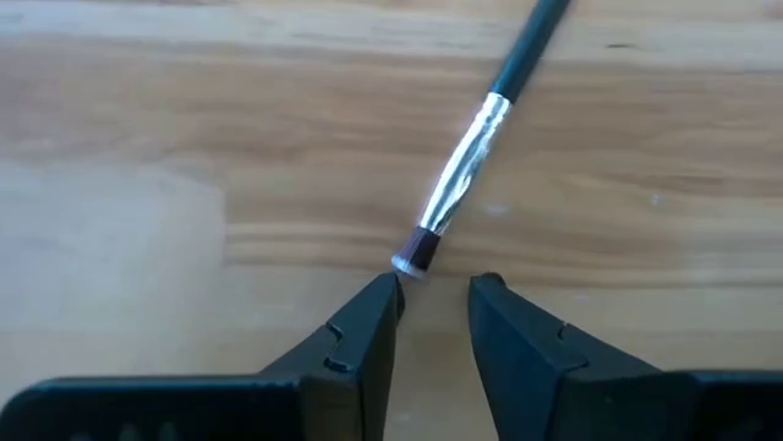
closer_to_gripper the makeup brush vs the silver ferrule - the makeup brush
